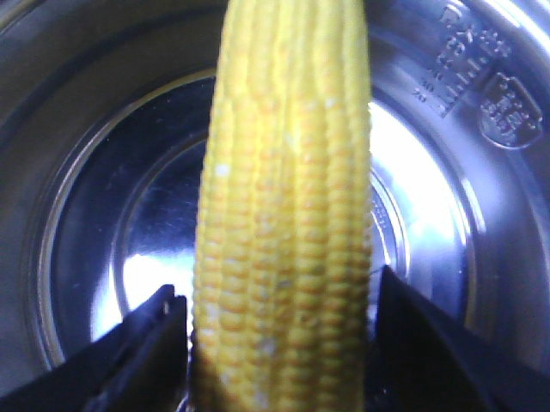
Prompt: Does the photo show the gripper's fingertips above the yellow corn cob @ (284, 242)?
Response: No.

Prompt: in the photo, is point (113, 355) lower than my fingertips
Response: Yes.

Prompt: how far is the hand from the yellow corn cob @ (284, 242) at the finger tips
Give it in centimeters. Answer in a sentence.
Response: The yellow corn cob @ (284, 242) lies roughly 3.2 cm from the fingertips.

